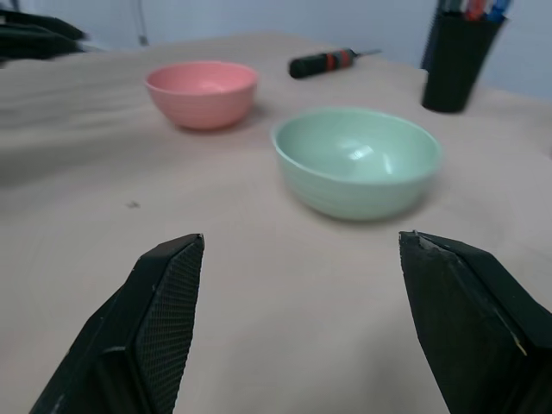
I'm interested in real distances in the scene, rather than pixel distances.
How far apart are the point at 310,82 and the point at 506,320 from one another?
0.57m

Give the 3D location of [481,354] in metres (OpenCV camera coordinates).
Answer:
(0.038, 0.027, 0.062)

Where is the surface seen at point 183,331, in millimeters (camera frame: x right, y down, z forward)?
(-21, 29, 80)

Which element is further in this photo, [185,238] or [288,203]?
[288,203]

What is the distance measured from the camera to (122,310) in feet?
0.20

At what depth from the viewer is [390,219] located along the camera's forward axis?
27.8cm

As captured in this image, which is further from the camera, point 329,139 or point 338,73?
point 338,73

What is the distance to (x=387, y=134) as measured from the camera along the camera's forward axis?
0.31 m

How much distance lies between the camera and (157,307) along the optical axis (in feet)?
0.21

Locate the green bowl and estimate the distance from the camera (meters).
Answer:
[355,160], 0.319 meters

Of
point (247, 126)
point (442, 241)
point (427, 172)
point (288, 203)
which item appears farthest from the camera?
point (247, 126)

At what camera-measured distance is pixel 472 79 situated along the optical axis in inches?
17.16

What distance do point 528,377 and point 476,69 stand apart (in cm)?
47.5

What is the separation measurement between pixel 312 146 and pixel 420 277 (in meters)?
0.24

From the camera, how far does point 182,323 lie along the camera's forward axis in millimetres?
79

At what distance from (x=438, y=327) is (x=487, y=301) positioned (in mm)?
17

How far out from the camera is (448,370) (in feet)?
0.23

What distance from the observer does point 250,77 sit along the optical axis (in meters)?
0.43
